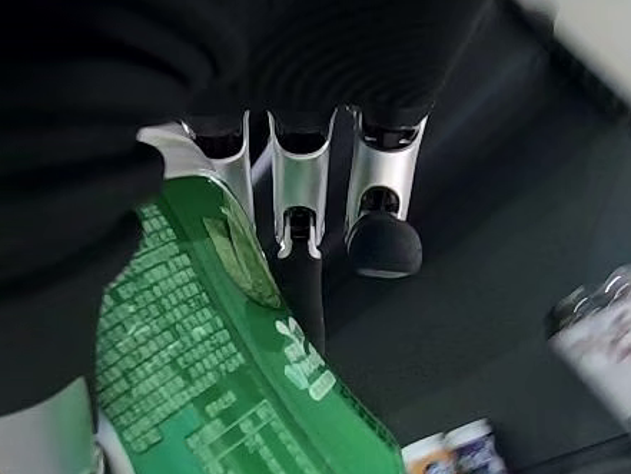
**Say the depth of the spot at pixel <231, 302>.**
The distance between the lens and the spot at pixel <231, 302> is 9.8 cm.

**Along the viewing direction, how far away is the spot at pixel <108, 417>?**
As far as I can tell, the spot at pixel <108, 417> is 8.4 cm from the camera.

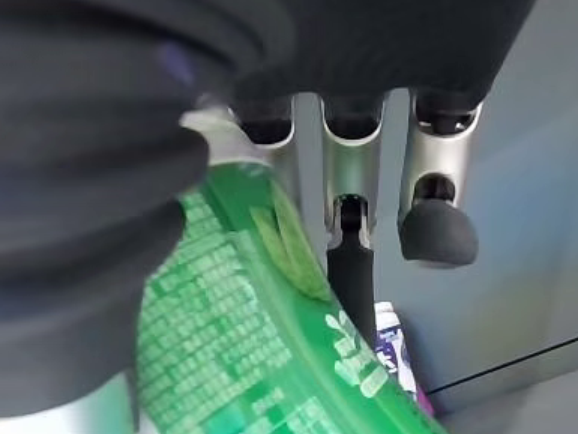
**Say the depth of the spot at pixel <355, 416>.**
The distance between the lens and the spot at pixel <355, 416> is 8.8 cm.

**Along the viewing direction, how far away is the spot at pixel <215, 319>?**
As far as I can tell, the spot at pixel <215, 319> is 9.2 cm from the camera.

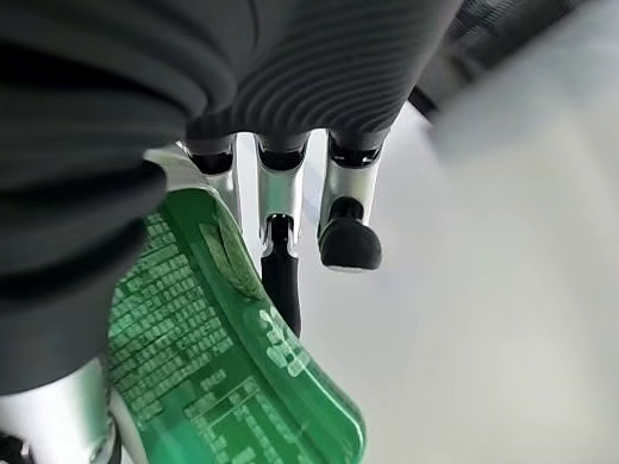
**Say the depth of the spot at pixel <163, 374>.**
The distance between the lens and the spot at pixel <163, 374> is 7.7 cm.

**Along the viewing direction, how far away is the spot at pixel <99, 422>?**
As far as I can tell, the spot at pixel <99, 422> is 6.7 cm from the camera.

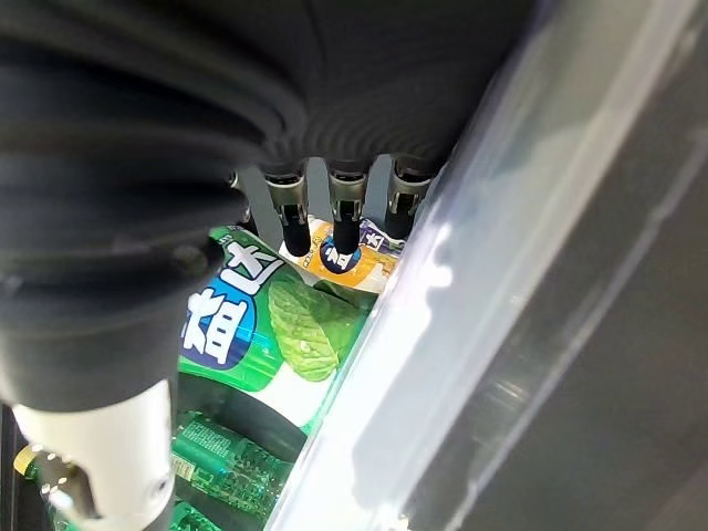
**Say the depth of the spot at pixel <466, 418>.**
The distance between the lens and the spot at pixel <466, 418> is 7.4 cm.

**Along the viewing direction, how far away is the spot at pixel <163, 322>?**
As far as I can tell, the spot at pixel <163, 322> is 6.0 cm from the camera.

